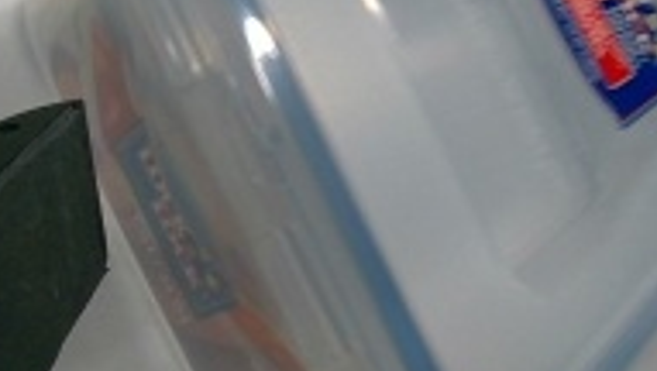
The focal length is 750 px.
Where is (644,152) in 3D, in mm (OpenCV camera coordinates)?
(66, -7, 154)

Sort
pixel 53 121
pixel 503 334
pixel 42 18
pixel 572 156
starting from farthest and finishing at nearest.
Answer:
pixel 42 18, pixel 572 156, pixel 503 334, pixel 53 121

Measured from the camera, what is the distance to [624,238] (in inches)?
5.49

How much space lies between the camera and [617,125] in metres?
0.151

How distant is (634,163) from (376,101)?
6.8 cm

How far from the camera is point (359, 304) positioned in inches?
3.95

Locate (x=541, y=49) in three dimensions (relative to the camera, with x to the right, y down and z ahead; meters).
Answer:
(0.041, -0.026, 0.142)

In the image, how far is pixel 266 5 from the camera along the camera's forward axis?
0.104 metres

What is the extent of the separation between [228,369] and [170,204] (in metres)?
0.033

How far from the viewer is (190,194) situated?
124 millimetres

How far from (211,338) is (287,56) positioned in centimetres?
5.9

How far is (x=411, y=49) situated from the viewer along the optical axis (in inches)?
4.69

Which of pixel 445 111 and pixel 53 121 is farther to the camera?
pixel 445 111

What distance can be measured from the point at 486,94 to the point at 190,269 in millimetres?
60

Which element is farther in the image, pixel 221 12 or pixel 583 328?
pixel 583 328

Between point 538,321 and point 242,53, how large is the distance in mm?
62

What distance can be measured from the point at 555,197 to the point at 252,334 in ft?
0.188

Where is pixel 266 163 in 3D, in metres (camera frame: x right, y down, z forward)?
(-0.008, -0.003, 0.102)

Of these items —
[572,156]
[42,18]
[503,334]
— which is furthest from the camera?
[42,18]

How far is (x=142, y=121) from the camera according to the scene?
128 millimetres

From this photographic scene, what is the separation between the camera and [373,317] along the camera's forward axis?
3.95 inches

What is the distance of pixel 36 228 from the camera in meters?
0.085

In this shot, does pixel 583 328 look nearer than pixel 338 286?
No
